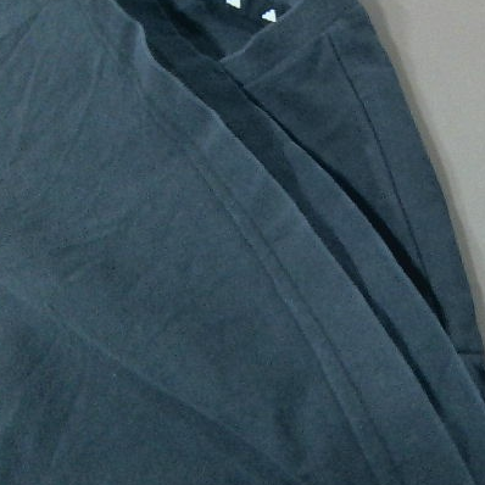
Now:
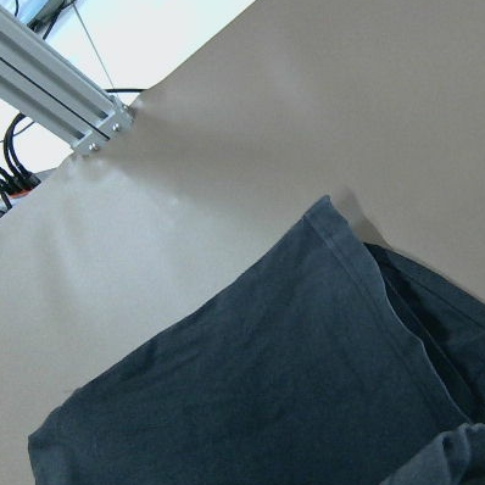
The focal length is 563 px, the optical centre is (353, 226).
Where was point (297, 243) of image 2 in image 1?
out of view
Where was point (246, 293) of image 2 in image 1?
out of view
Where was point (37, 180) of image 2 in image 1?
out of view
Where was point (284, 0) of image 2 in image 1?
out of view
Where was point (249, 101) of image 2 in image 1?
out of view
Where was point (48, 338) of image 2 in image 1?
out of view
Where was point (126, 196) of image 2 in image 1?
out of view
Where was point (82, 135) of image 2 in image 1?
out of view
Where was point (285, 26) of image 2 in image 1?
out of view
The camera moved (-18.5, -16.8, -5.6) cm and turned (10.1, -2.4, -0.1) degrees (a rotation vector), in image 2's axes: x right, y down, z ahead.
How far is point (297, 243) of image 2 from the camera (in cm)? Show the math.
Same point in image 1: out of view, so can't triangulate
Depth ≈ 43.7 cm
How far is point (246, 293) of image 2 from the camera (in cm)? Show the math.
Same point in image 1: out of view, so can't triangulate
Depth ≈ 43.9 cm
